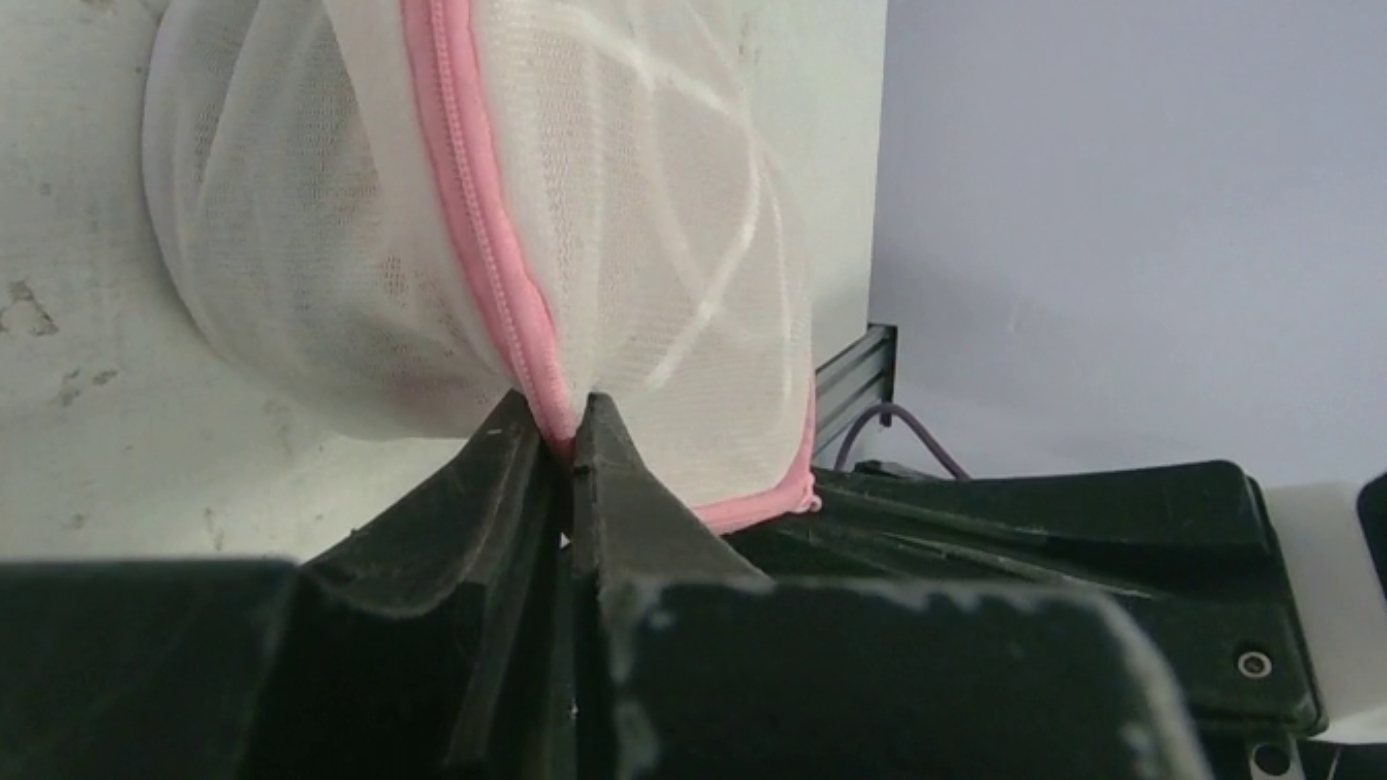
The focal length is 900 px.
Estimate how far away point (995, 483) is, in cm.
21.8
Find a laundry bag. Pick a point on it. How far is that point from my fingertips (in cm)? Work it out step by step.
Where the fingertips would meet: pixel (565, 407), depth ~ 14.9 cm
Laundry bag: pixel (469, 197), depth ~ 11.8 cm
Forward = object depth - fingertip depth = 11.8 - 14.9 = -3.1 cm
Right of the fingertips ~ -1.2 cm
Down from the fingertips ~ -3.1 cm
Distance = sqrt(forward**2 + right**2 + down**2) = sqrt((-3.1)**2 + (-1.2)**2 + (-3.1)**2) = 4.5 cm
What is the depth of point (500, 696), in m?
0.075
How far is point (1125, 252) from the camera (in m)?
0.665
